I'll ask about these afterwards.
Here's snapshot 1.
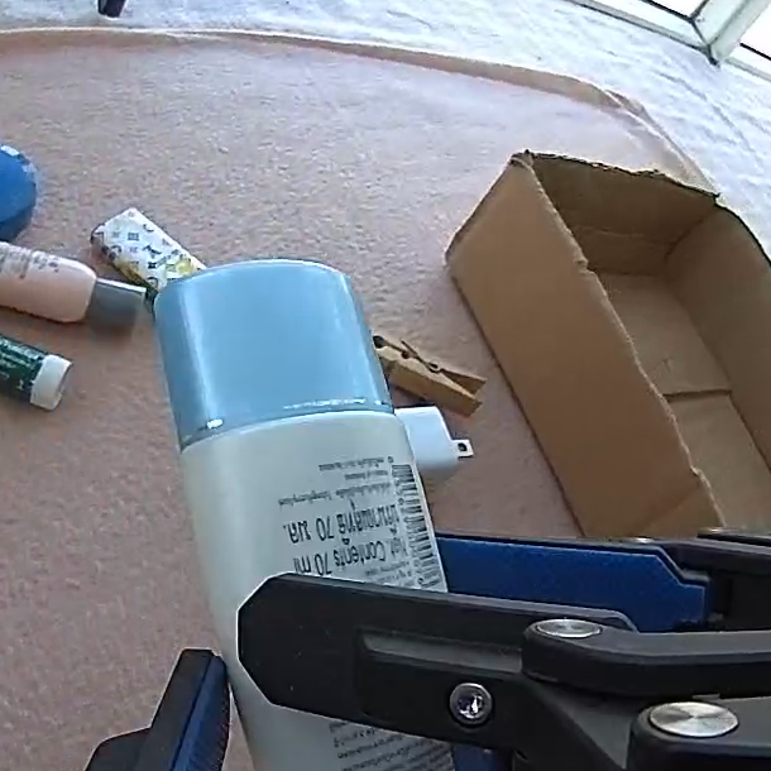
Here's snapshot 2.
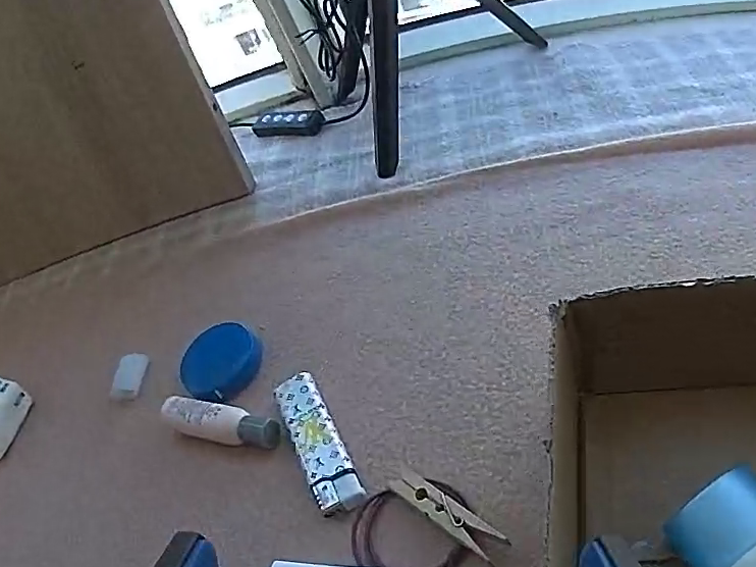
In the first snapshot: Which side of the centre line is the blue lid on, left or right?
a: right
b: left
b
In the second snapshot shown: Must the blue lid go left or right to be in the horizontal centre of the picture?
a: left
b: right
b
